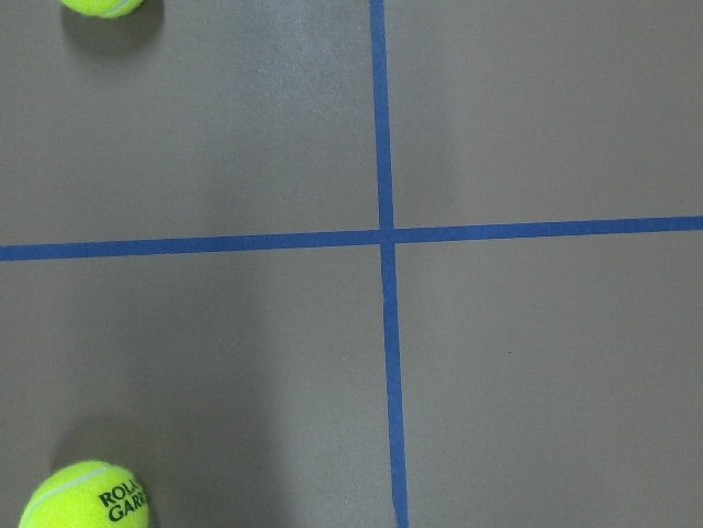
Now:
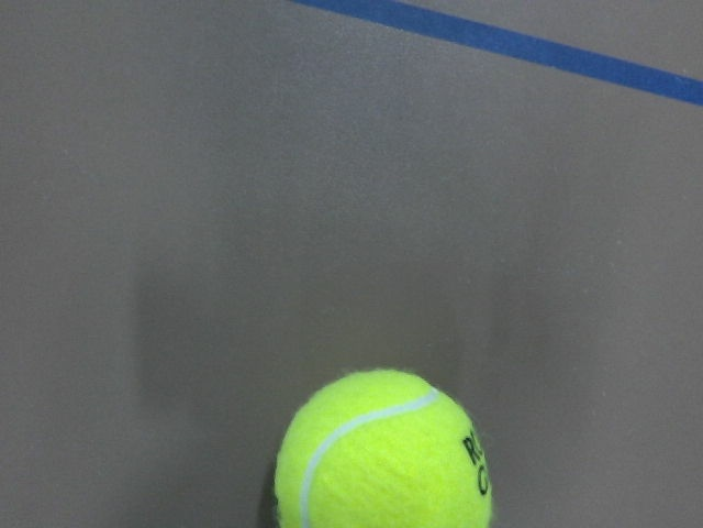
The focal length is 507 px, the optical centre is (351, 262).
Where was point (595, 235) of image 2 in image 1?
[220, 341]
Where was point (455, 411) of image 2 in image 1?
[105, 480]
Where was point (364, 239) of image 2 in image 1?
[78, 382]
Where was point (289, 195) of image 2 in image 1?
[28, 369]
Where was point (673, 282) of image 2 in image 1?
[278, 355]
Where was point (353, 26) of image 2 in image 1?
[41, 264]
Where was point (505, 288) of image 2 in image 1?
[172, 388]
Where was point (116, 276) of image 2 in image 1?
out of view
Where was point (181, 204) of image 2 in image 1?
out of view
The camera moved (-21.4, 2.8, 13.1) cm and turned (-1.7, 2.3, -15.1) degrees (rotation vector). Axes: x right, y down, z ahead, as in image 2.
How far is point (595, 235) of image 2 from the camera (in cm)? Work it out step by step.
Match in image 1: (220, 341)
Lens distortion: small
Without the rotation = (220, 341) rotated by (1.7, -2.3, 15.1) degrees = (184, 287)
Shift in x = 184 - 595 = -411 px
Pixels from centre = 184 - 351 = -167 px
Depth = (focal length * move right - pixels from centre * move ahead) / shift = (507 * (-21.4) - (-167) * 13.1) / (-411) = (-10849.8 - (-2187.7)) / (-411) = -8662.1 / (-411) = 21.1 cm
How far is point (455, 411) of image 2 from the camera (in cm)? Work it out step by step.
Match in image 1: (105, 480)
Lens distortion: small
Without the rotation = (105, 480) rotated by (1.7, -2.3, 15.1) degrees = (35, 393)
Shift in x = 35 - 455 = -420 px
Pixels from centre = 35 - 351 = -316 px
Depth = (focal length * move right - pixels from centre * move ahead) / shift = (507 * (-21.4) - (-316) * 13.1) / (-420) = (-10849.8 - (-4139.6)) / (-420) = -6710.2 / (-420) = 16.0 cm
